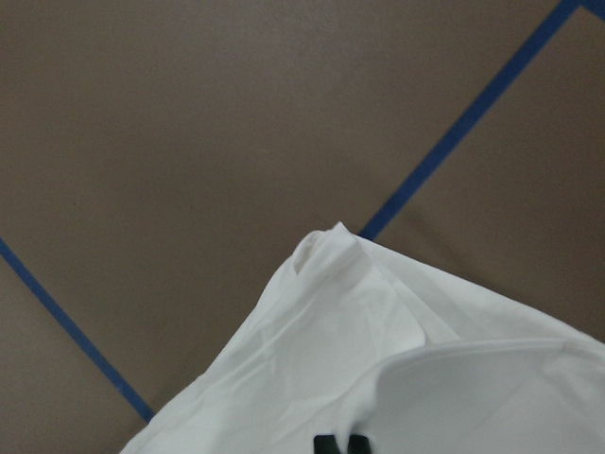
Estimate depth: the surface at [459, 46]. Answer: The camera is 27.2 cm from the surface at [459, 46].
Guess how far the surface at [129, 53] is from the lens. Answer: Maybe 33.4 cm.
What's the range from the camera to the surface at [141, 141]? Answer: That's 33.0 cm.
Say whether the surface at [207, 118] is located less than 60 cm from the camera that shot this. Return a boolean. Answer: True
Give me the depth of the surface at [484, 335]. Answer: The camera is 26.2 cm from the surface at [484, 335].
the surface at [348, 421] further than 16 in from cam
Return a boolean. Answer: False
